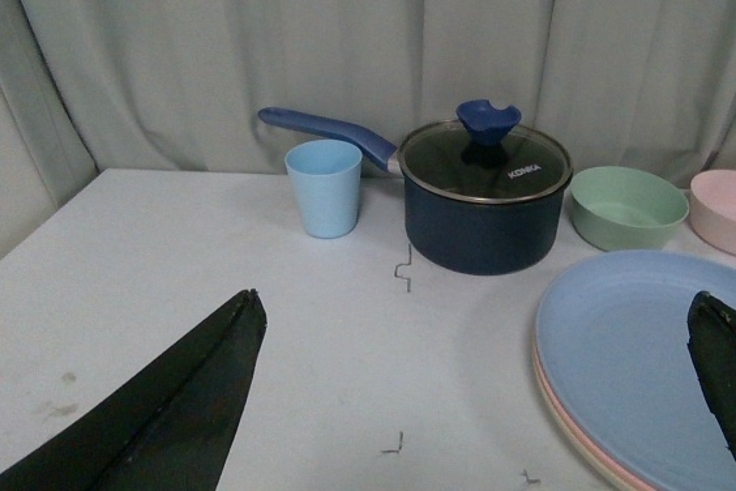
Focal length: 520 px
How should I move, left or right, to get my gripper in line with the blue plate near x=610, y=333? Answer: Pretty sure it's right.
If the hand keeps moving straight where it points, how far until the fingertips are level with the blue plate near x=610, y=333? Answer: It's 228 mm.
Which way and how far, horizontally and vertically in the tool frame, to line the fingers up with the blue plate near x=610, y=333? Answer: It's 148 mm to the right and 246 mm down.
